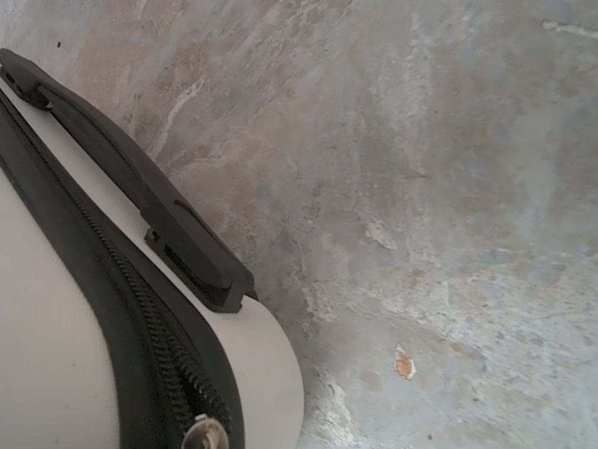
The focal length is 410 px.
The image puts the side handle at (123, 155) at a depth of 16.4 centimetres.
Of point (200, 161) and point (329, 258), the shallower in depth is point (329, 258).
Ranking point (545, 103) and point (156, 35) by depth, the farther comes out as point (156, 35).
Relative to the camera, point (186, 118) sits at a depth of 24.9 centimetres.
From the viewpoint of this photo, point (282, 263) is 21.1 centimetres away.
